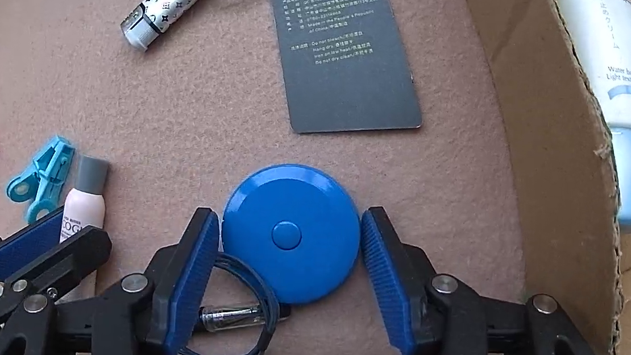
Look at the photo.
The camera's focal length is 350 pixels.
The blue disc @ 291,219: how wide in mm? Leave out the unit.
49
